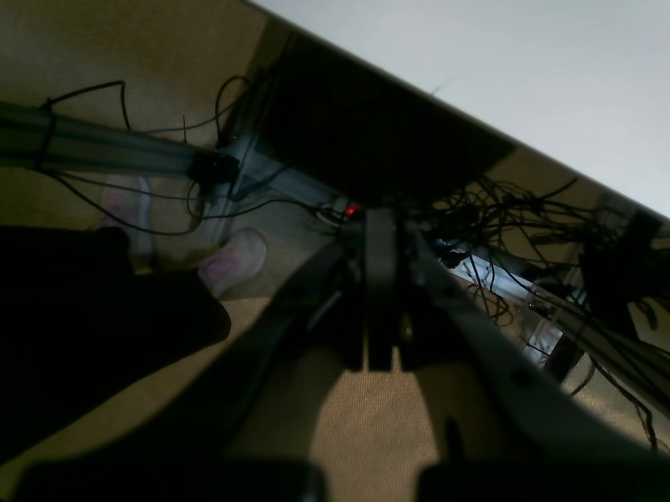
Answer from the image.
What is the distance between the camera and the surface at [83, 146]? In centimetres, please.
49.2

What is the distance between the camera and the surface at [607, 25]? In centimetres, please.
14.6

What is the distance between the camera and the surface at [597, 116]? In centimetres, please.
15.1

What is the distance between the camera and the surface at [384, 438]? In centimetres, please.
102.2

